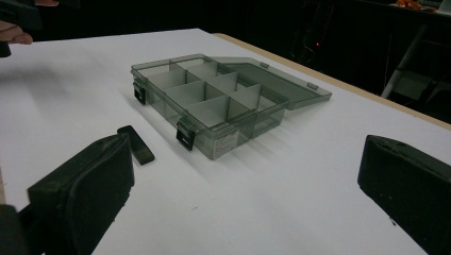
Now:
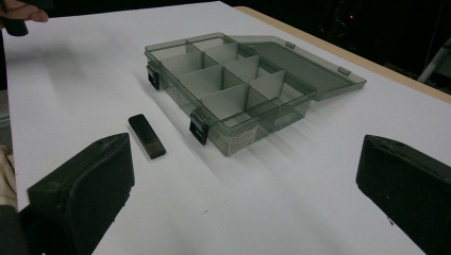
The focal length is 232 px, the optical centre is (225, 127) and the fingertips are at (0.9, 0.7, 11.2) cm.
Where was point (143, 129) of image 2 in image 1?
[132, 138]
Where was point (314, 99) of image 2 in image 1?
[287, 108]
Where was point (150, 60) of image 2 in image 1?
[136, 77]
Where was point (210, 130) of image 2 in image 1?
[195, 137]
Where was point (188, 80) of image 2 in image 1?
[174, 93]
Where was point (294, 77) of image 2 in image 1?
[268, 89]
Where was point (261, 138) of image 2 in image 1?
[242, 144]
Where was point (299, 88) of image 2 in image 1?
[274, 100]
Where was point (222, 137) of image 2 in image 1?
[207, 142]
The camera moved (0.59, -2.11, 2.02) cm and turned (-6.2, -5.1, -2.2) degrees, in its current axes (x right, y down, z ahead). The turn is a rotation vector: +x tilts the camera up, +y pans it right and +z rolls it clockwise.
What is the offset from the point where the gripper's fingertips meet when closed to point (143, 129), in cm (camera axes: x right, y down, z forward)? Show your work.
In image 1: (132, 138)
Lens distortion: small
Corrected for the turn = (132, 138) rotated by (6.2, 5.1, 2.2) degrees = (155, 110)
Parallax in y = 110 - 129 = -19 px
Pixels from centre = 110 - 127 = -17 px
Depth = (focal length × move down - pixels from centre × move ahead) / parallax = (232 × (-2.11) - (-17) × 2.02) / (-19) = (-489.52 - (-34.34)) / (-19) = -455.18 / (-19) = 24.0 cm
Right of the camera = (x - centre x) × depth / focal length = (143 - 225) × 24.0 / 232 = -8.5 cm
Down from the camera = (y - centre y) × depth / focal length = (129 - 127) × 24.0 / 232 = 0.2 cm
Offset = (right, down, depth) - fingertips = (-8.5, 0.2, 24.0) - (0.9, 0.7, 11.2) = (-9.4, -0.5, 12.8) cm
If I closed now, would that point be between the fingertips? no
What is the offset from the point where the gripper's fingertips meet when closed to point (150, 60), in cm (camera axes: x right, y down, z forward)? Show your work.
In image 1: (136, 77)
Lens distortion: small
Corrected for the turn = (136, 77) rotated by (6.2, 5.1, 2.2) degrees = (159, 49)
Parallax in y = 49 - 60 = -11 px
Pixels from centre = 49 - 127 = -78 px
Depth = (focal length × move down - pixels from centre × move ahead) / parallax = (232 × (-2.11) - (-78) × 2.02) / (-11) = (-489.52 - (-157.56)) / (-11) = -331.96 / (-11) = 30.2 cm
Right of the camera = (x - centre x) × depth / focal length = (150 - 225) × 30.2 / 232 = -9.8 cm
Down from the camera = (y - centre y) × depth / focal length = (60 - 127) × 30.2 / 232 = -8.7 cm
Offset = (right, down, depth) - fingertips = (-9.8, -8.7, 30.2) - (0.9, 0.7, 11.2) = (-10.7, -9.4, 19.0) cm
If I closed now, would that point be between the fingertips? no
